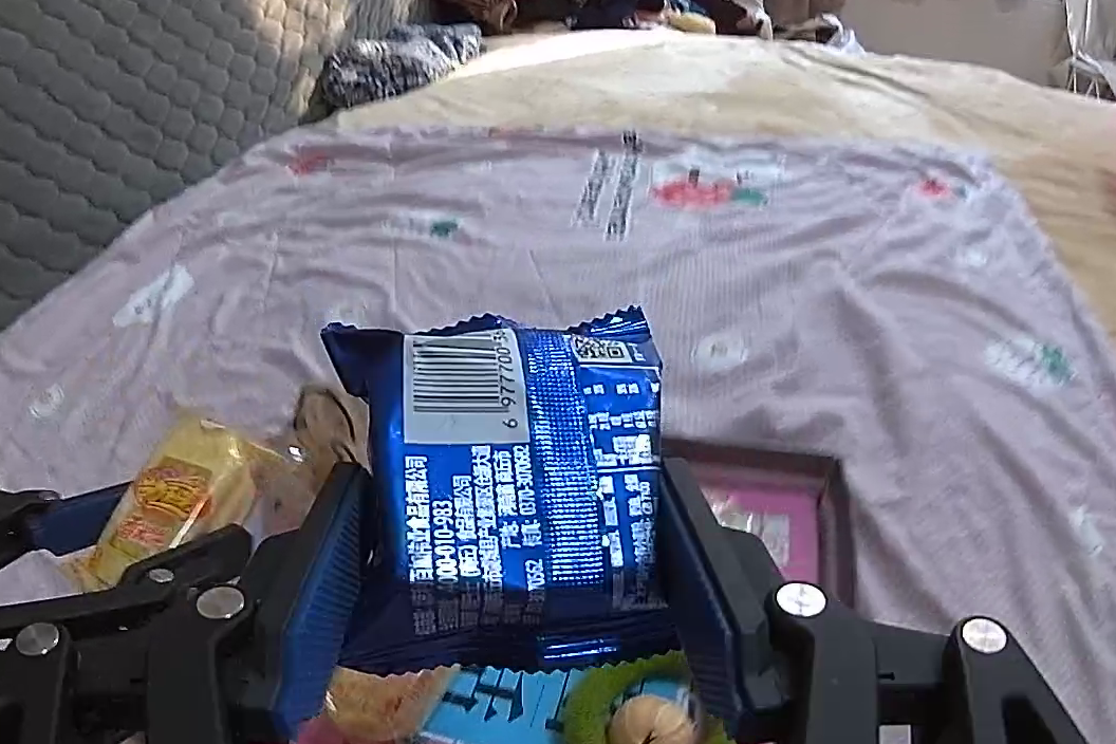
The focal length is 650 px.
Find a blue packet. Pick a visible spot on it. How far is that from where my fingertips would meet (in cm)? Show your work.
Where the fingertips would meet: at (518, 486), depth ≈ 12.9 cm
Blue packet: at (516, 444), depth ≈ 10.8 cm
Ahead = object depth - fingertip depth = 10.8 - 12.9 = -2.1 cm
Right of the fingertips ≈ -0.1 cm
Down from the fingertips ≈ -1.3 cm
Total distance = √(ahead² + right² + down²) = √((-2.1)² + (-0.1)² + (-1.3)²) = 2.5 cm
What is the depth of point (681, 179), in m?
0.652
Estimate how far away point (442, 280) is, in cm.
51.3
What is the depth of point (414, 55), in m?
1.149
